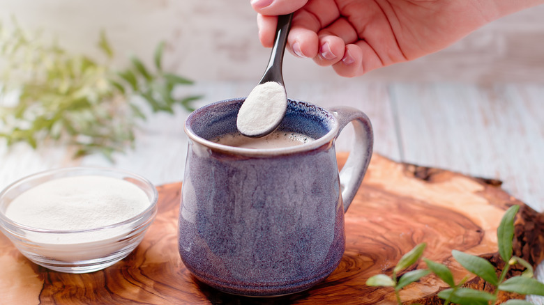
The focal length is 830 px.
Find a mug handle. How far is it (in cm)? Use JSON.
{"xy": [356, 152], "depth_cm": 51.1}
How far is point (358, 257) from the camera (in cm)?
49.9
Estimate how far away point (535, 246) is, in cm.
54.0
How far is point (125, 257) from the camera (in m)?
0.497
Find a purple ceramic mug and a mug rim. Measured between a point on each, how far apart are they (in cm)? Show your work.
Purple ceramic mug: pixel (268, 200), depth ≈ 43.0 cm
Mug rim: pixel (263, 150), depth ≈ 42.2 cm
Offset in the image plane ≈ 2.6 cm
Depth offset = 43.0 - 42.2 = 0.8 cm
Distance = √(offset in the image plane² + depth offset²) = √(2.6² + 0.8²) = 2.7 cm
